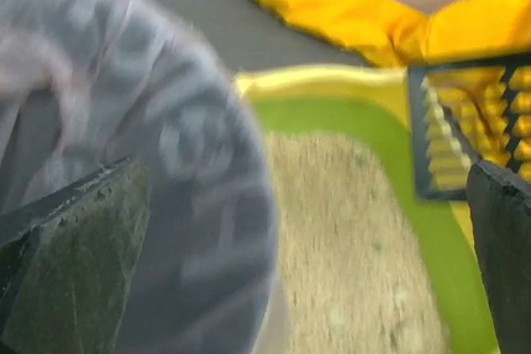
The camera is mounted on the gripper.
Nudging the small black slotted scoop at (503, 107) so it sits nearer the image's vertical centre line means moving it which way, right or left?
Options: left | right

left

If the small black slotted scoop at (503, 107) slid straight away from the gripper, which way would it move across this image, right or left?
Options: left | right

right

